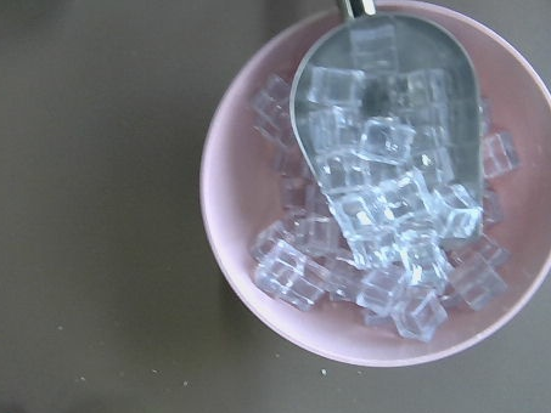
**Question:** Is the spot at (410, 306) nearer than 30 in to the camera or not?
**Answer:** Yes

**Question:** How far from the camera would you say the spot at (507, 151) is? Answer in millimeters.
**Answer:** 336

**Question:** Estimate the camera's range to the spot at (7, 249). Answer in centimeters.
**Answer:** 41

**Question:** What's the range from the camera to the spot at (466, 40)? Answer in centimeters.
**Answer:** 31

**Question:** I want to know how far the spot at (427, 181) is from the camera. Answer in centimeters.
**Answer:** 31

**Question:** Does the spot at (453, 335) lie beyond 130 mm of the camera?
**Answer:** Yes

